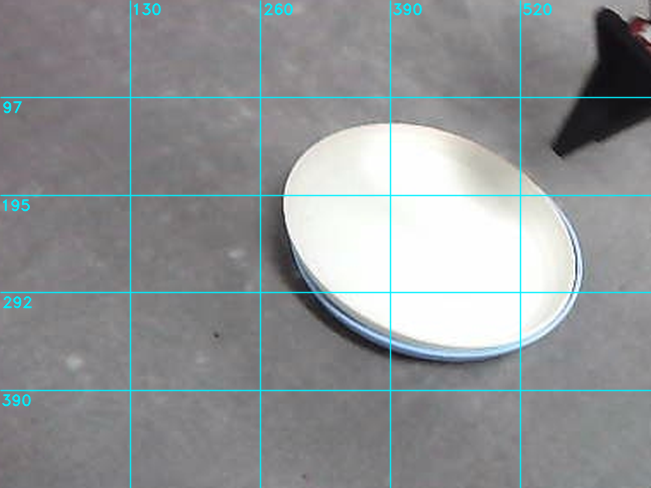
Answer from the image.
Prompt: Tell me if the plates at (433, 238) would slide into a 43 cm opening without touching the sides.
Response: yes

